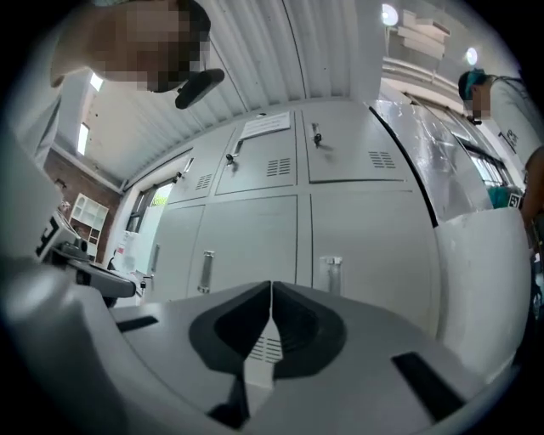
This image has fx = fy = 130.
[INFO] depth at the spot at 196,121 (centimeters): 141
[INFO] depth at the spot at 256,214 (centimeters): 31
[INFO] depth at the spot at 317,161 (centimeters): 32
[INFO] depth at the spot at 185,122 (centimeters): 141
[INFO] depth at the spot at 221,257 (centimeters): 30
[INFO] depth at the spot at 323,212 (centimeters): 26
